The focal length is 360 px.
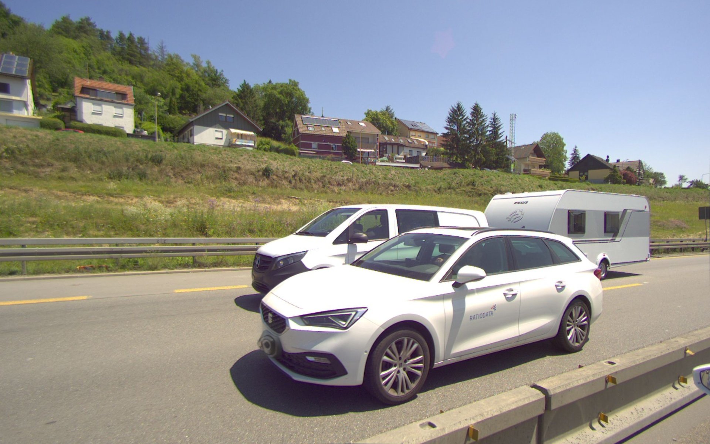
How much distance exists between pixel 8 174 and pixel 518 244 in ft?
116

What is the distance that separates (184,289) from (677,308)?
9.63 metres

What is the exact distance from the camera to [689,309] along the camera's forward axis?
22.0ft

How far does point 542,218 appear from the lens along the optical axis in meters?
10.2

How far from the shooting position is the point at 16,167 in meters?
27.2

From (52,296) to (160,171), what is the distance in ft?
101

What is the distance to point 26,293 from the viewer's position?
693 cm

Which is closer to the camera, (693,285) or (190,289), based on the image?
(190,289)

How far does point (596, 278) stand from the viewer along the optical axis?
4.66m

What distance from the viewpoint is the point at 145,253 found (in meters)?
10.4

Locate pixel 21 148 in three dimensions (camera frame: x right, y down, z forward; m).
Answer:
(-26.23, -5.71, 28.41)

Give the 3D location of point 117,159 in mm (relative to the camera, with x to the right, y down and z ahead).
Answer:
(-21502, -5597, 32519)

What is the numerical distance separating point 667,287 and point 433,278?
343 inches

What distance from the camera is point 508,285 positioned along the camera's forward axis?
3758mm

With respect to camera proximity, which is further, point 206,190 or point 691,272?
point 206,190

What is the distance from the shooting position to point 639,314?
6.22m

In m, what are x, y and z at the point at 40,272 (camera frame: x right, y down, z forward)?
(-7.99, 1.14, 9.17)

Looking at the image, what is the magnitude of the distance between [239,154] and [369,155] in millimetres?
37566

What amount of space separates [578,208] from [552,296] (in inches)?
280

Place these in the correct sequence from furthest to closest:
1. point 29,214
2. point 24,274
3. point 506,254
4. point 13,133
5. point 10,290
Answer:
point 13,133
point 29,214
point 24,274
point 10,290
point 506,254

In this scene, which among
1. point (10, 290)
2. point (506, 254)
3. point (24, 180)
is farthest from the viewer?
point (24, 180)

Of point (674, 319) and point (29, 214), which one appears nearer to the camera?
point (674, 319)

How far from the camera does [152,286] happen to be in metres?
7.69
